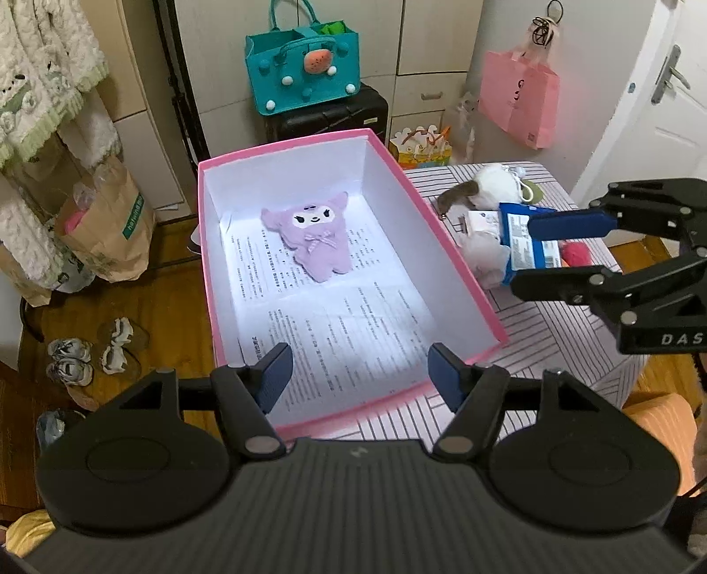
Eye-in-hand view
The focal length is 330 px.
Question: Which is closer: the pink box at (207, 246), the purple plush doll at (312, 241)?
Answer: The pink box

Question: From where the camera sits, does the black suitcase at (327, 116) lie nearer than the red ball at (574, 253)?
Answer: No

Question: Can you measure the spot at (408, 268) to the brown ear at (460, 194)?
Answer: 0.135 meters

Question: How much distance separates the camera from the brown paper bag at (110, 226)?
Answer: 0.769 meters

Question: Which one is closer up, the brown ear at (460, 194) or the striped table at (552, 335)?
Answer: The striped table

